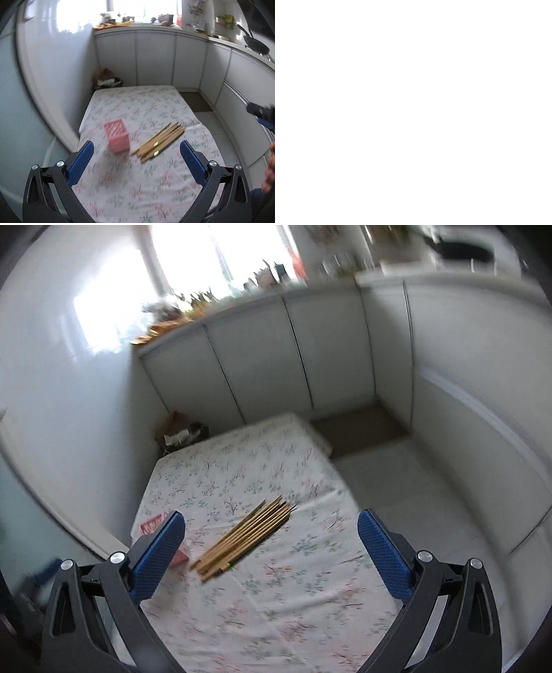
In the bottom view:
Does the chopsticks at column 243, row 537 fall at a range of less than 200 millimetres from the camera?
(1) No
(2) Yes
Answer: 1
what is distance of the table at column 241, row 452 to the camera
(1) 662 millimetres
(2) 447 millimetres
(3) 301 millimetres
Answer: 1
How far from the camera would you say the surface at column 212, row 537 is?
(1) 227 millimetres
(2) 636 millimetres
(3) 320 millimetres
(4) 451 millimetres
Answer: 4
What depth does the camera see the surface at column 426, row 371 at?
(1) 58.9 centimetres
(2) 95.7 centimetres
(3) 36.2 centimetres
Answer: 1
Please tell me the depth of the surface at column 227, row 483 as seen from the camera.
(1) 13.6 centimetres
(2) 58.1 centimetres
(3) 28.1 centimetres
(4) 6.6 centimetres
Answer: 2
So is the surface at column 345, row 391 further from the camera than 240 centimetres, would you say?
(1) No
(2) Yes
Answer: 1
